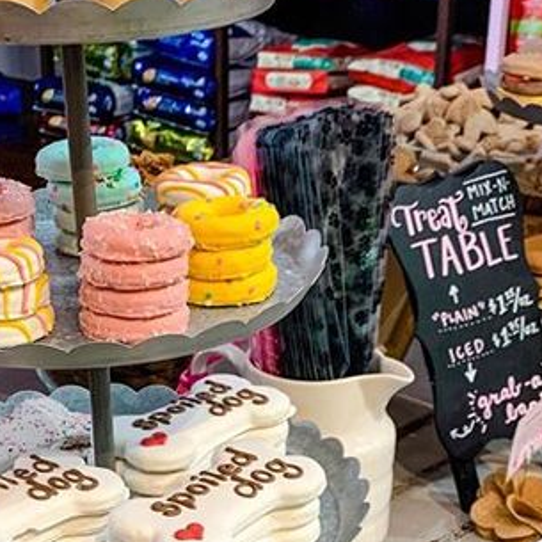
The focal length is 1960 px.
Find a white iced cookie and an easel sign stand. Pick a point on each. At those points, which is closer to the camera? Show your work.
White iced cookie: at (2, 530), depth ≈ 138.9 cm
Easel sign stand: at (475, 313), depth ≈ 178.7 cm
Depths: 138.9 < 178.7
Closer: white iced cookie
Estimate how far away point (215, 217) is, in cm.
143.8
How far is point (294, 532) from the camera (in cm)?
148.4
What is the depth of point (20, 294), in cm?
135.0
